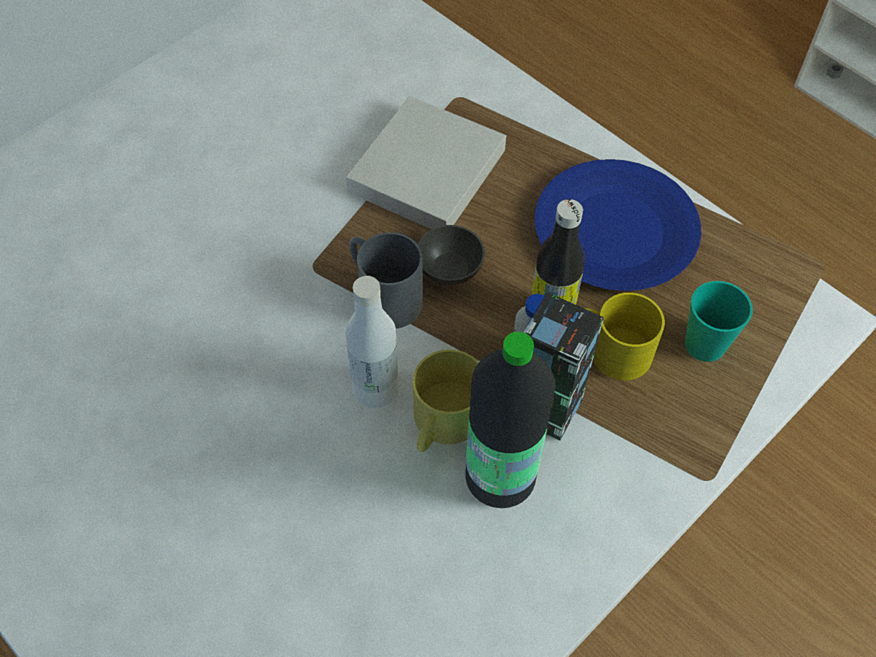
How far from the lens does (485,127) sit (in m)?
1.546

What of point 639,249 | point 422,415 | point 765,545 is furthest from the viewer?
point 765,545

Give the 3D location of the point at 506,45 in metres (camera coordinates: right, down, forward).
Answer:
(0.198, -0.821, 3.004)

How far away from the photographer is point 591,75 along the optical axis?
9.650 feet

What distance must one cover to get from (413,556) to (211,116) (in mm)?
777

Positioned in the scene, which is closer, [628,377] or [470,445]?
[470,445]

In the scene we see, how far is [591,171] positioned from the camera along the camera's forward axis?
5.004ft

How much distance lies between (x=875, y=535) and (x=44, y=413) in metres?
1.723

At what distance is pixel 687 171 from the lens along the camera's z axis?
2753 mm

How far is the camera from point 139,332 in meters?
1.392

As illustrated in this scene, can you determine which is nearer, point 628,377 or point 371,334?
point 371,334

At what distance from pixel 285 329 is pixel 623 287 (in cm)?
46.3

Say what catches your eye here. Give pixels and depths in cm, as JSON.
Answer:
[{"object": "box", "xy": [426, 164], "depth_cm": 150.6}, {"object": "bowl", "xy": [451, 254], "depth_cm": 145.8}]

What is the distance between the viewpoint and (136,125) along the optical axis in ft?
5.225

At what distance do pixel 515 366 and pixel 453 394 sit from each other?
1.054 feet

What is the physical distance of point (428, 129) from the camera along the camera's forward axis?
1543 mm

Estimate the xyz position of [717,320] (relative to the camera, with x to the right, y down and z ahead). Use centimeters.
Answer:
(37.1, -1.1, 137.7)

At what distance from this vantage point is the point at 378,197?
4.893 ft
